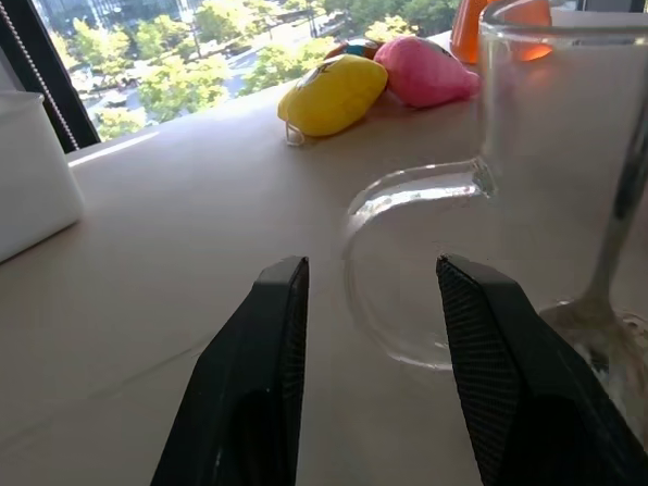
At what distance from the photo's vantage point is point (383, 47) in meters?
0.384

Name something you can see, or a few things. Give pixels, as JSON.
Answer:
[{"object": "glass mug", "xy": [548, 165]}]

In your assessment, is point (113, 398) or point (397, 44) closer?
point (113, 398)

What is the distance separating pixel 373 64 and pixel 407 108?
0.193 ft

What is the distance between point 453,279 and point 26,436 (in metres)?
0.167

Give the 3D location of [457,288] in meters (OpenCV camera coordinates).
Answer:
(0.027, 0.009, 0.087)

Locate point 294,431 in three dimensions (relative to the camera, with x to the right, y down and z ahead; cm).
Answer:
(-0.5, 3.2, 7.3)

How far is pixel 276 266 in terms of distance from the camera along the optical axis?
0.305 feet

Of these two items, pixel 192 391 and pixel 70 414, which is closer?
pixel 192 391

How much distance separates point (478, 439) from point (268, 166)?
29.0 cm

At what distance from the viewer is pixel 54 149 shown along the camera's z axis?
0.286 metres

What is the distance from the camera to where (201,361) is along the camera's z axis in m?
0.069

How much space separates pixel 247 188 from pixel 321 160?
0.062 metres

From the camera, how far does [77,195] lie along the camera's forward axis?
0.308 metres

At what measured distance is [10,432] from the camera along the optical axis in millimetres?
163

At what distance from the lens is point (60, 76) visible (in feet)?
1.982

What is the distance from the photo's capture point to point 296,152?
0.354m

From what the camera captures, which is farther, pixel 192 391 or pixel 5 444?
pixel 5 444
